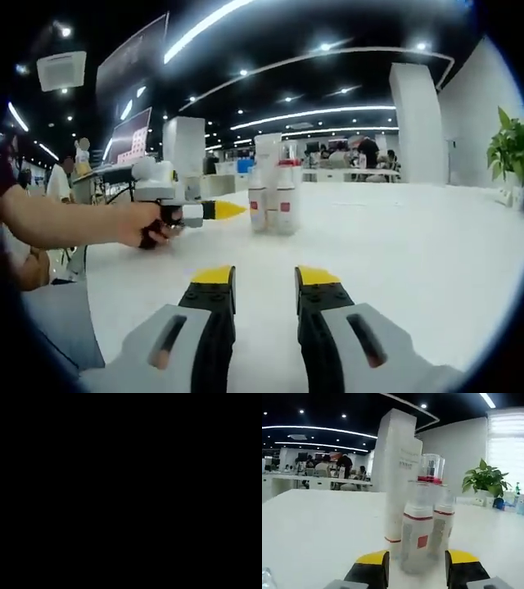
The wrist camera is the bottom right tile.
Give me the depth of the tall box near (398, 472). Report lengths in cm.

The depth is 16.4 centimeters.

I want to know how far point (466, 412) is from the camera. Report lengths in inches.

Point (466, 412) sits about 80.8 inches away.

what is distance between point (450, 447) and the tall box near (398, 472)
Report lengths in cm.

It's about 285.7 centimeters.

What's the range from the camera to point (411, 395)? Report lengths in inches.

Point (411, 395) sits about 81.6 inches away.

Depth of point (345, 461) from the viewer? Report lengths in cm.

The camera is 295.3 centimeters from point (345, 461).

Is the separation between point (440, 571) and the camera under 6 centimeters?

nope

